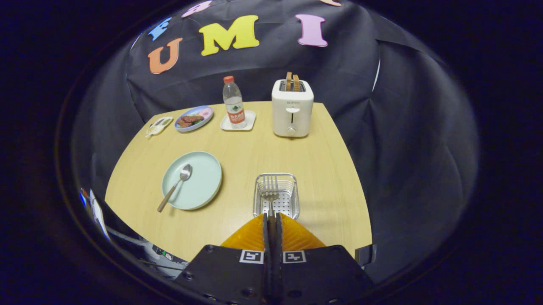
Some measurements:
### Could you estimate how far the wooden table at pixel [322, 161] is from the camera?
1. 84.8 cm
2. 38.8 cm
3. 57.4 cm
2

### the point at [292, 129] vs the white toaster at pixel [292, 108], which is further away
1. the white toaster at pixel [292, 108]
2. the point at [292, 129]
2

### How far is the pale green plate at pixel [203, 186] from where the picture was taken?
1. 118.2 cm
2. 17.5 cm
3. 62.6 cm
4. 33.1 cm
4

### depth of the spoon at pixel [176, 185]
1. 65.0 cm
2. 7.2 cm
3. 31.3 cm
4. 15.0 cm
3

### Range to the point at [187, 159]?
1. 78.6 cm
2. 322.3 cm
3. 38.8 cm
4. 159.2 cm
3

